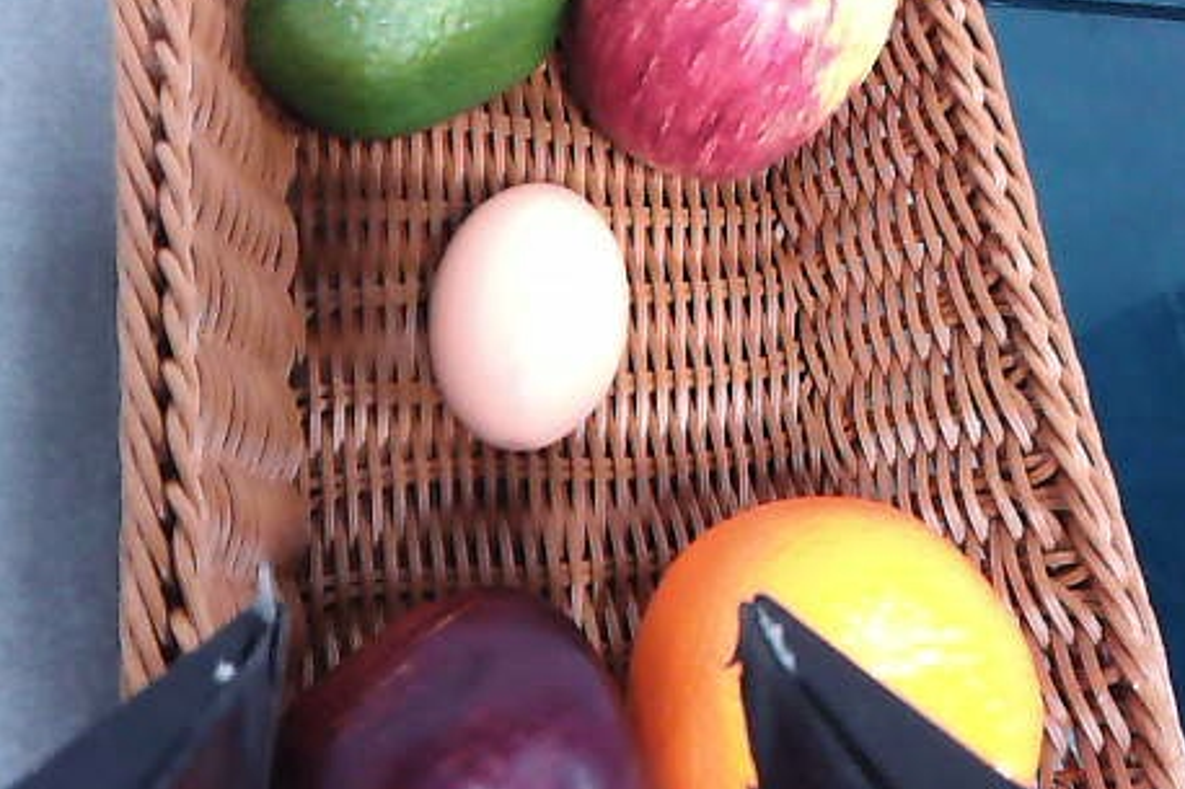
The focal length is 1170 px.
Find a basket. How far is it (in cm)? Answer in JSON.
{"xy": [847, 316], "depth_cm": 29.4}
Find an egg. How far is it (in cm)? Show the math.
Location: (526, 327)
Edge pixels: (529, 184), (529, 448)
Apparent size = 448 − 184 = 264 px
Physical size ≈ 5.7 cm
Distance from the camera = focal length × physical size ÷ apparent size = 1170 × 5.7 ÷ 264 = 25.3 cm
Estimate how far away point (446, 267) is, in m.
0.254
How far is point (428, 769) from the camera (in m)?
0.188
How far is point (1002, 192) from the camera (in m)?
0.269
